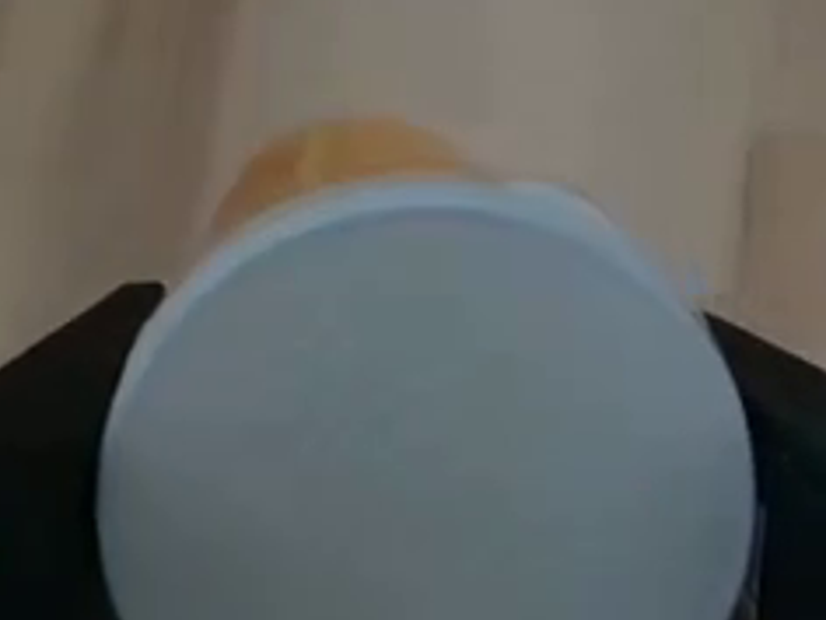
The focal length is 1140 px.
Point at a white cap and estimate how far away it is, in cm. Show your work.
Pixel: (428, 453)
Edge pixels: (103, 476), (750, 476)
Span in the image = 750 − 103 = 647 px
Real span ≈ 4.4 cm
Depth = focal length × real span / span in the image = 1140 × 4.4 / 647 = 7.8 cm
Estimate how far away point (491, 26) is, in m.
0.239
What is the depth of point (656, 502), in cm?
7.6
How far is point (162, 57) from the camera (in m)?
0.236
